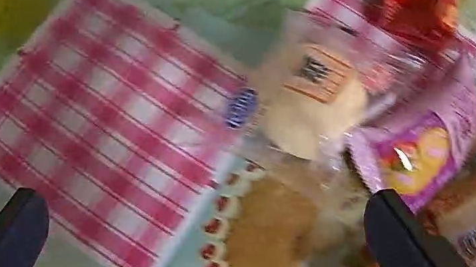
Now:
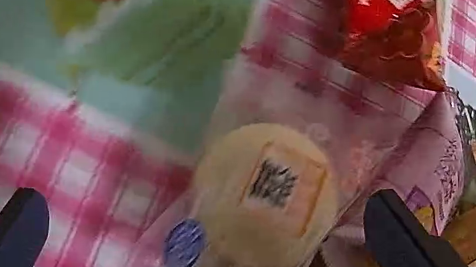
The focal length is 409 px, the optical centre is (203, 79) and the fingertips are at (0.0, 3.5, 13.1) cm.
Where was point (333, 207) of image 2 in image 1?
[359, 99]
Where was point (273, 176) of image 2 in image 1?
[312, 64]
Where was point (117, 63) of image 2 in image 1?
[212, 5]
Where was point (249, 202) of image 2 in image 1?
[292, 79]
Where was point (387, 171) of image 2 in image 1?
[408, 97]
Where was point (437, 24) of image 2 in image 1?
out of view
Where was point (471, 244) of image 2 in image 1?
out of view
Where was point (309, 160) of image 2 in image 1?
[339, 61]
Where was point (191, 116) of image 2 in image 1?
[261, 47]
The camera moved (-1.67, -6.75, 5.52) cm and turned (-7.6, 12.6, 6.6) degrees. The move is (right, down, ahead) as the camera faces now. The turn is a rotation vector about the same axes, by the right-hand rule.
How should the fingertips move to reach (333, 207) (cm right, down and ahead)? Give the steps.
Match in image 1: (359, 99)
Lens distortion: noticeable, but triangulation still works here
With the camera's turn undone = (359, 99) rotated by (7.6, -12.6, -6.6) degrees = (261, 33)
Disparity in y = 33 - 207 = -174 px
Pixels from centre = 33 - 79 = -46 px
Depth = (focal length * move down - pixels from centre * move ahead) / disparity = (409 * (-6.75) - (-46) * 5.52) / (-174) = (-2760.75 - (-253.92)) / (-174) = -2506.83 / (-174) = 14.4 cm
Right of the camera ~ 4.9 cm
Down from the camera ~ 4.8 cm
From the fingertips = (right, down, depth) - fingertips = (4.9, 4.8, 14.4) - (0.0, 3.5, 13.1) = (4.9, 1.3, 1.3) cm
If I closed now, would that point be between the fingertips? maybe
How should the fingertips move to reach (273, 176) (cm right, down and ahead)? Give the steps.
Match in image 1: (312, 64)
Lens distortion: small
With the camera's turn undone = (312, 64) rotated by (7.6, -12.6, -6.6) degrees = (215, 3)
Disparity in y = 3 - 176 = -173 px
Pixels from centre = 3 - 79 = -76 px
Depth = (focal length * move down - pixels from centre * move ahead) / disparity = (409 * (-6.75) - (-76) * 5.52) / (-173) = (-2760.75 - (-419.52)) / (-173) = -2341.23 / (-173) = 13.5 cm
Right of the camera = (x - centre x) * depth / focal length = (273 - 203) * 13.5 / 409 = 2.3 cm
Down from the camera = (y - centre y) * depth / focal length = (176 - 79) * 13.5 / 409 = 3.2 cm
From the fingertips = (right, down, depth) - fingertips = (2.3, 3.2, 13.5) - (0.0, 3.5, 13.1) = (2.3, -0.3, 0.4) cm
If I closed now, would that point be between the fingertips? maybe
